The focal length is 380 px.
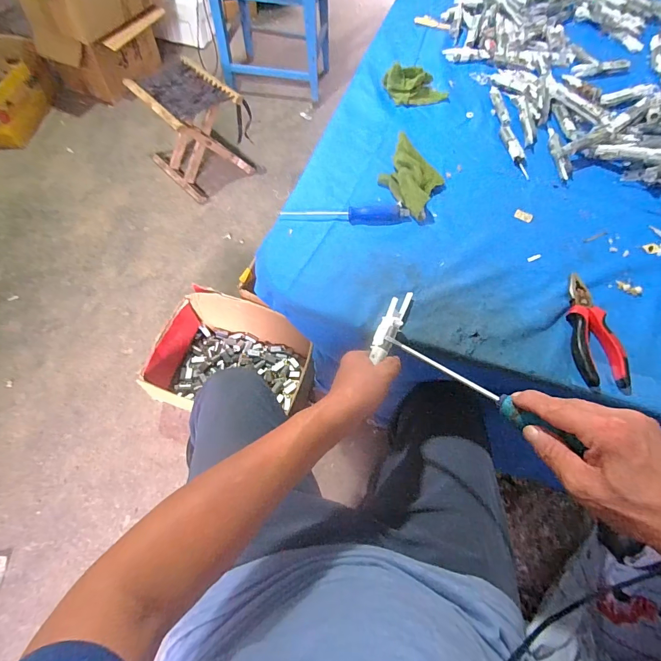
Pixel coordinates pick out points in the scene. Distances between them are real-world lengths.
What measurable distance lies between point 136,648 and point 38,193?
5.801ft

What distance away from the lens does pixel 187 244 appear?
1314mm

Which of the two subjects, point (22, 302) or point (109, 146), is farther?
point (109, 146)

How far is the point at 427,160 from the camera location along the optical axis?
0.626 metres

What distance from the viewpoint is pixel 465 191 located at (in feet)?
1.955

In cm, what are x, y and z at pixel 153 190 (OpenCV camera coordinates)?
(-66.5, -52.5, 140.9)

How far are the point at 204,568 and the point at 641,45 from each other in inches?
48.66

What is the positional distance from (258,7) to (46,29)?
1126 millimetres

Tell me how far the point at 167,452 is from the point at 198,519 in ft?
2.705

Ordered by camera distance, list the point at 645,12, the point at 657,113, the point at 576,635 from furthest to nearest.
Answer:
the point at 645,12 → the point at 576,635 → the point at 657,113

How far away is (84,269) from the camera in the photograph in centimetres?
126.0

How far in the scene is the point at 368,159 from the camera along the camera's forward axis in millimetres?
615

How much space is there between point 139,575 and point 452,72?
93.0cm

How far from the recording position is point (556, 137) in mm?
655

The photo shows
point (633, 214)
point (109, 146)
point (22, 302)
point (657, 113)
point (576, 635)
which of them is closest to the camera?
point (633, 214)

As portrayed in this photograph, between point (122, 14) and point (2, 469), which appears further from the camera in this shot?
point (122, 14)

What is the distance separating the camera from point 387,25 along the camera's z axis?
84.8 cm

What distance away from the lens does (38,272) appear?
4.076 ft

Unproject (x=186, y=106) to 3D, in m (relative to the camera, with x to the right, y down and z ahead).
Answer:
(-0.472, -0.731, 1.228)

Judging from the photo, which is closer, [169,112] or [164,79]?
[169,112]

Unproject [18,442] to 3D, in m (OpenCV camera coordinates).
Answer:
(-0.841, 0.301, 1.013)

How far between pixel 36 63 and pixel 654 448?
227.1 centimetres

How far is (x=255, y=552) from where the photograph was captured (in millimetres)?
420
